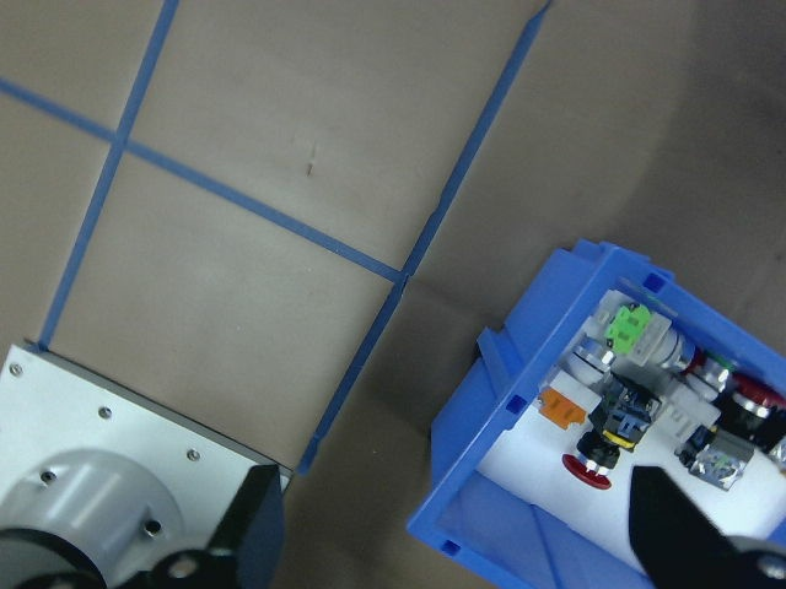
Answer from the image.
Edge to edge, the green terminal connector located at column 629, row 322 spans 2.1 cm.
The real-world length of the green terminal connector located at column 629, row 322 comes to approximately 3.4 cm.
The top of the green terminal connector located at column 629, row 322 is 5.7 cm above the table.
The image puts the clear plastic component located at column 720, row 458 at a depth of 39.9 cm.
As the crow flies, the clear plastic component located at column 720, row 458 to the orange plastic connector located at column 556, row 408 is 12.2 cm.
